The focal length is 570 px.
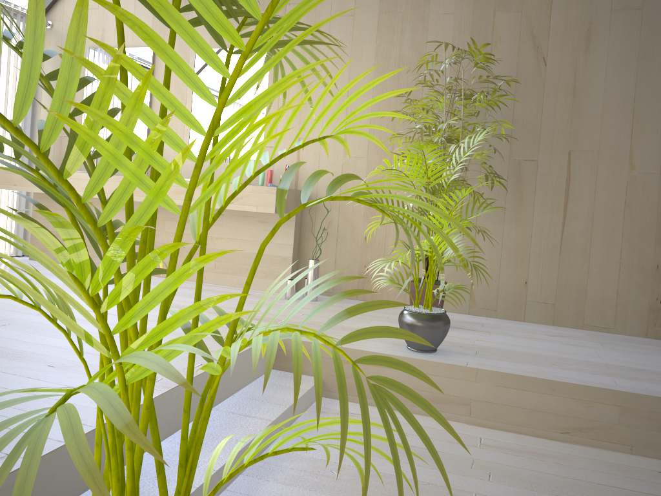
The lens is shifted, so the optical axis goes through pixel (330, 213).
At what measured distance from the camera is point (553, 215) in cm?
380

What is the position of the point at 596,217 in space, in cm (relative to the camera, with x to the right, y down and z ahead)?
(173, 3, 372)

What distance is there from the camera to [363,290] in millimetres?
691

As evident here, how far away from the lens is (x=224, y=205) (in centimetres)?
85

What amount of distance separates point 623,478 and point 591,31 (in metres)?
2.74

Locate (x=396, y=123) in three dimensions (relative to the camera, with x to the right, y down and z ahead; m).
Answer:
(0.48, -0.65, 4.11)

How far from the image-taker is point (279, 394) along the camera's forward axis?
8.40ft

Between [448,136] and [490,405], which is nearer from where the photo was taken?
[490,405]

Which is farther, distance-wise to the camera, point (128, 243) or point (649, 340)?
point (649, 340)

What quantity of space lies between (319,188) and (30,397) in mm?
3770

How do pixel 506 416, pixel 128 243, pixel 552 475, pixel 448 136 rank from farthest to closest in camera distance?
pixel 448 136
pixel 506 416
pixel 552 475
pixel 128 243

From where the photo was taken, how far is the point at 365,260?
417cm

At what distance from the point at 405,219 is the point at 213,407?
2153mm

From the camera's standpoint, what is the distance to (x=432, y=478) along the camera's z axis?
2.08 m

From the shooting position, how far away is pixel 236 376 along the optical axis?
2533 millimetres

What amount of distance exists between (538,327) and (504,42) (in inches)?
75.3

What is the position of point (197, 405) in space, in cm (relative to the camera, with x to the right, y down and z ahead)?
(-52, 74, 222)

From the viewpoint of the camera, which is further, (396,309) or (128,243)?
(396,309)

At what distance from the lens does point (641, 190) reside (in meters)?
3.64

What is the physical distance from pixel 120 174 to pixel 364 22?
2.36 m

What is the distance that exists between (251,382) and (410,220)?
2099 mm

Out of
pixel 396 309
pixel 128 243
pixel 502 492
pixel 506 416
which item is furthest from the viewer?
pixel 396 309

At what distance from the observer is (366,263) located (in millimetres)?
4171
